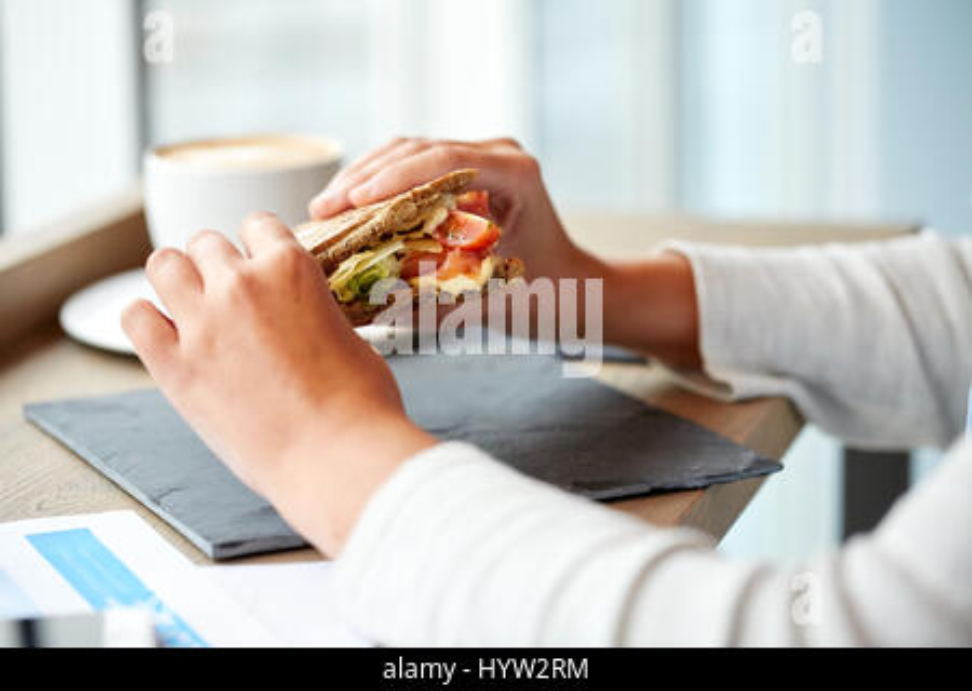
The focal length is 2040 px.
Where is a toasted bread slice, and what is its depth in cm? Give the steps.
Position in the image: (376, 221)
Edges: (307, 249), (476, 173)
Size in pixels = √((476 − 307)² + (249 − 173)²) = 185 px
Actual size ≈ 7.7 cm
Distance from the camera = focal length × actual size ÷ size in pixels = 2040 × 7.7 ÷ 185 = 84.9 cm
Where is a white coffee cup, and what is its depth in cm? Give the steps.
Position in the image: (234, 182)
Edges: (145, 201), (340, 158)
Size in pixels = √((340 − 145)² + (201 − 158)²) = 200 px
Actual size ≈ 10.1 cm
Distance from the camera = focal length × actual size ÷ size in pixels = 2040 × 10.1 ÷ 200 = 103.0 cm
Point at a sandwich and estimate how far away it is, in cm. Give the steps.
Position in the image: (411, 247)
Edges: (318, 262), (502, 232)
Size in pixels = √((502 − 318)² + (262 − 232)²) = 186 px
Actual size ≈ 7.9 cm
Distance from the camera = focal length × actual size ÷ size in pixels = 2040 × 7.9 ÷ 186 = 86.6 cm
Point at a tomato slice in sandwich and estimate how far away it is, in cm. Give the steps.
Position in the image: (467, 232)
Edges: (437, 229), (497, 236)
Size in pixels = √((497 − 437)² + (236 − 229)²) = 60 px
Actual size ≈ 2.6 cm
Distance from the camera = focal length × actual size ÷ size in pixels = 2040 × 2.6 ÷ 60 = 88.4 cm
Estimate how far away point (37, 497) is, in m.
0.83
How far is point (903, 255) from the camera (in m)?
1.01
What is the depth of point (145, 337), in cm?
77.0
